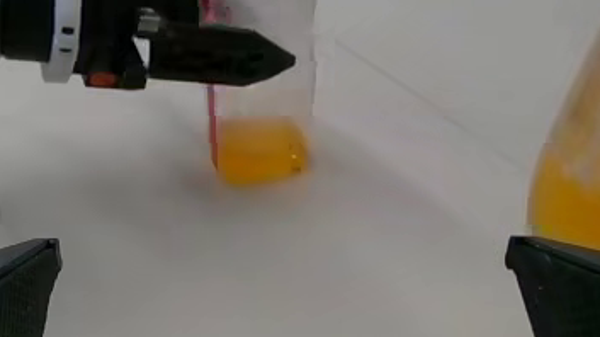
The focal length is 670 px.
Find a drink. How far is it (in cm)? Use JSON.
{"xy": [254, 150], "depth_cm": 38.9}
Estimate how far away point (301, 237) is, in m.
0.35
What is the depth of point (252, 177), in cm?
39.4
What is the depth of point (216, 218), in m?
0.36
